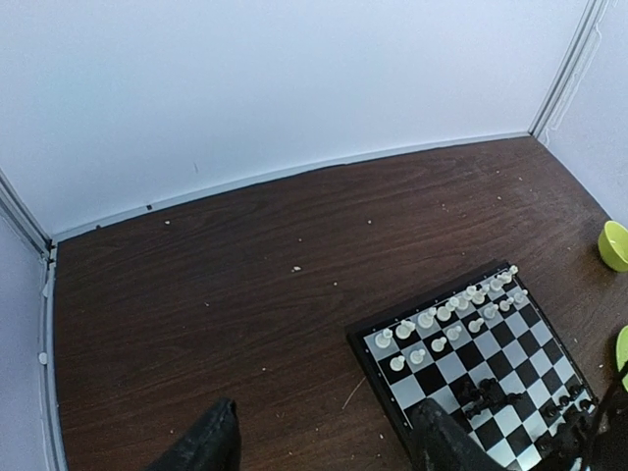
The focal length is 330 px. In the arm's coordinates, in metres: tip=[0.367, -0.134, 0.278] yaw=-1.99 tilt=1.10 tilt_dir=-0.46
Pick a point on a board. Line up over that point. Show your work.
Board: at (517, 350)
Going straight down, the gripper lands at: (304, 453)
Offset right in the picture ≈ 0.274 m
Offset up in the picture ≈ 0.107 m
Picture right, in the arm's axes = (cos(yaw), sin(yaw)) = (cos(-1.99), sin(-1.99)) = (-0.407, -0.913)
Picture up, in the arm's axes = (-sin(yaw), cos(yaw)) = (0.913, -0.407)
Move = offset right × picture right + offset up × picture up = 0.274 × (-0.407, -0.913) + 0.107 × (0.913, -0.407) = (-0.014, -0.294) m
Goal = tip + move = (0.367, -0.134) + (-0.014, -0.294) = (0.353, -0.428) m
Length of the move = √((-0.014)² + (-0.294)²) = 0.294 m
Lined up to begin with (within 0.02 m)? 0.294 ≥ 0.02, so no
